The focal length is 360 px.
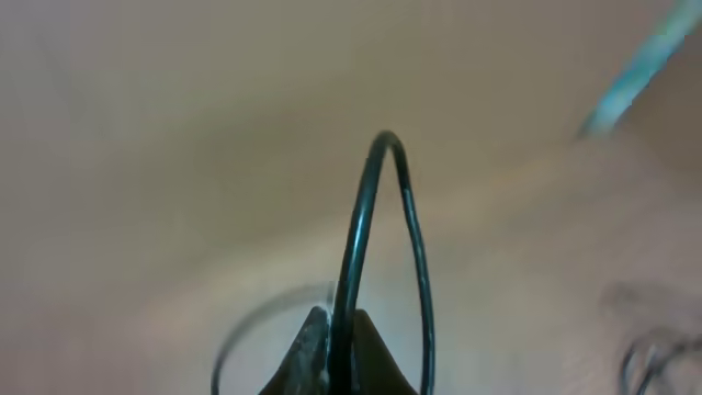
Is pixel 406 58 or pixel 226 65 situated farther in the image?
pixel 406 58

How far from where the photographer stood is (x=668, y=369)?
421mm

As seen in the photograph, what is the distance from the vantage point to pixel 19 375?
447mm

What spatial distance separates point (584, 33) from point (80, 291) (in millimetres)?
719

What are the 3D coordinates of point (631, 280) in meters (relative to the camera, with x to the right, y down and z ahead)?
(0.391, 0.117, 0.486)

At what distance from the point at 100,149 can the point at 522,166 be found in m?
0.603

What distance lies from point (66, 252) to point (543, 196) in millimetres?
653

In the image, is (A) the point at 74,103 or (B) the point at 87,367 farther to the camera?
(B) the point at 87,367

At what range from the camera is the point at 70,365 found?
45.2cm

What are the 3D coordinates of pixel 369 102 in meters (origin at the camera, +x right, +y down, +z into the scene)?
(0.024, -0.104, 0.398)

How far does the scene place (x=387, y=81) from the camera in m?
0.388

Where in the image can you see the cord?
[384,140]

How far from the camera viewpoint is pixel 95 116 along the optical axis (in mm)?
289

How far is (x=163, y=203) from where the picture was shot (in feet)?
1.259

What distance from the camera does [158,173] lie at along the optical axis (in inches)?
13.90

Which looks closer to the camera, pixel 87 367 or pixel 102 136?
pixel 102 136

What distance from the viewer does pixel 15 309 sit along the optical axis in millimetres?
406

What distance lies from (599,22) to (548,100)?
119 mm
